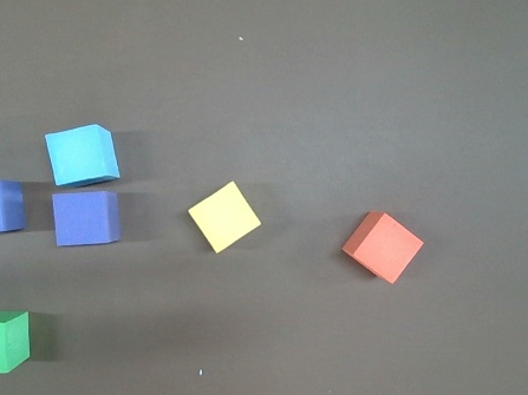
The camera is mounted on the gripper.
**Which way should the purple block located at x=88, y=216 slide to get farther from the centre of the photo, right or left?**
left

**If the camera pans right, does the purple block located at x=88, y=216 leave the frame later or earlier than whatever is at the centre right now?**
earlier

